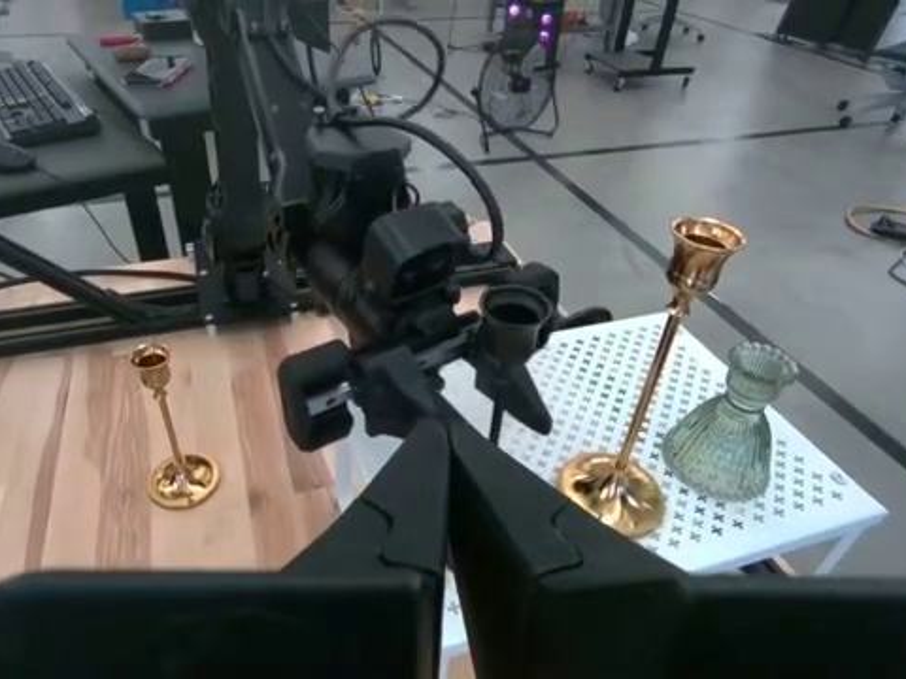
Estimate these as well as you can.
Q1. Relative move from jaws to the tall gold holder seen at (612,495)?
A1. Should be 12.9 centimeters right, 16.8 centimeters down and 22.8 centimeters forward.

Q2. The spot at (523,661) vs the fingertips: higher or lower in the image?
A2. In the image, the spot at (523,661) appears lower than the fingertips.

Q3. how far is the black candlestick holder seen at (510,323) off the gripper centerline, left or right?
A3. Maybe 6.1 centimeters right.

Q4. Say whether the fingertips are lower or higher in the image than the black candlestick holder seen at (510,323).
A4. In the image, the fingertips appear lower than the black candlestick holder seen at (510,323).

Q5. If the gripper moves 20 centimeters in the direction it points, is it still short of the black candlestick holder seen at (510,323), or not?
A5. yes

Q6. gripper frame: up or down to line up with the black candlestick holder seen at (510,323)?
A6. In the gripper frame, pointing straight at the black candlestick holder seen at (510,323) requires the gripper to move down.

